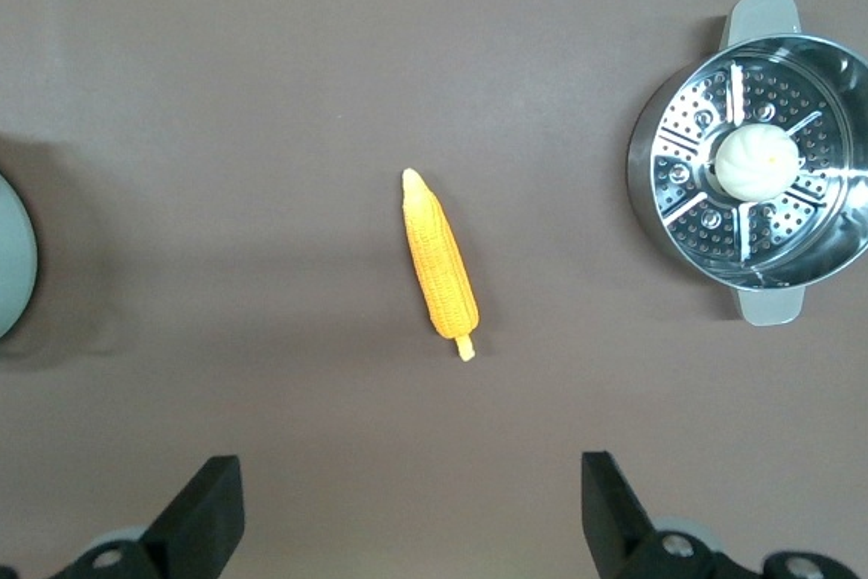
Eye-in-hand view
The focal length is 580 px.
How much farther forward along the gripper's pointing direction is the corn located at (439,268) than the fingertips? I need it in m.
0.415 m.
